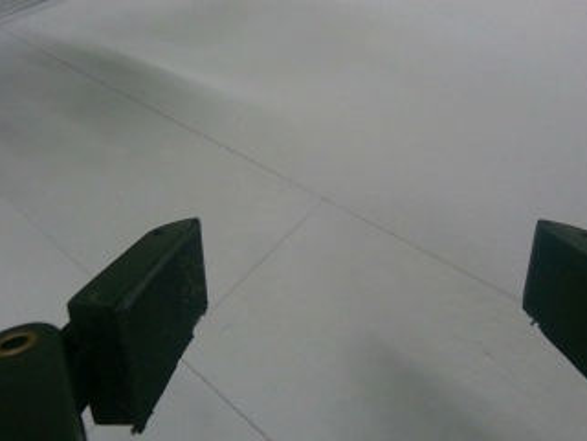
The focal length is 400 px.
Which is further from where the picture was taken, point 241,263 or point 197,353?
point 241,263

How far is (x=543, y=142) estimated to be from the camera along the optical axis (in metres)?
0.202

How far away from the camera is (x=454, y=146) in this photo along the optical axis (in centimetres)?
20.8

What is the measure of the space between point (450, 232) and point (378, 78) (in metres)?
0.130

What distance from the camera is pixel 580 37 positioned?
267 millimetres

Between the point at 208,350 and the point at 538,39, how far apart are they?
29.9 centimetres

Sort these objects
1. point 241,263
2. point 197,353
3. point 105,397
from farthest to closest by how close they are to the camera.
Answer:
point 241,263 > point 197,353 > point 105,397

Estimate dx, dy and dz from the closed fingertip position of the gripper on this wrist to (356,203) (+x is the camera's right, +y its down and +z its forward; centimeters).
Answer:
(1.2, -1.5, 7.8)

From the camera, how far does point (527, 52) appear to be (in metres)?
0.260

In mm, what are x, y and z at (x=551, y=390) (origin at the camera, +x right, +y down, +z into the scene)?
(86, 57, 126)

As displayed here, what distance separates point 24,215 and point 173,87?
120mm

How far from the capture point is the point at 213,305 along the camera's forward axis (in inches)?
6.38

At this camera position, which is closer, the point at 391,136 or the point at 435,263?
the point at 435,263

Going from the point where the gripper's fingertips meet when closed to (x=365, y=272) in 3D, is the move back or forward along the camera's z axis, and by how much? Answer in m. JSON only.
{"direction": "forward", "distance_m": 0.053}

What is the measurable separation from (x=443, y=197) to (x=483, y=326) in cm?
6.6

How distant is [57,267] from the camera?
0.602ft

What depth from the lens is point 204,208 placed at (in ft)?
0.649

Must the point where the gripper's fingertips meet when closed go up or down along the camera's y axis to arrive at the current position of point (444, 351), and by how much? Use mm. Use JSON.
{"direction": "down", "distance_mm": 41}

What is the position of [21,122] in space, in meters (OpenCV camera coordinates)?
(-0.168, -0.061, 0.261)

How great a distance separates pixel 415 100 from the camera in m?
0.237

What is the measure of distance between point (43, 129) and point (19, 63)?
100mm

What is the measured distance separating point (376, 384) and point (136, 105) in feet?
0.728

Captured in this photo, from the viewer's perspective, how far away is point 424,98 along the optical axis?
0.238 m

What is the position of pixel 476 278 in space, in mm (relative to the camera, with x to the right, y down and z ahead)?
(74, 24, 156)

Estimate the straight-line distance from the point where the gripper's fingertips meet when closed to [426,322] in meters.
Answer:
0.058

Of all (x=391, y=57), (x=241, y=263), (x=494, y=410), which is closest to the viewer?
(x=494, y=410)

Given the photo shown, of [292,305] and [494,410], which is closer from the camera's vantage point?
[494,410]
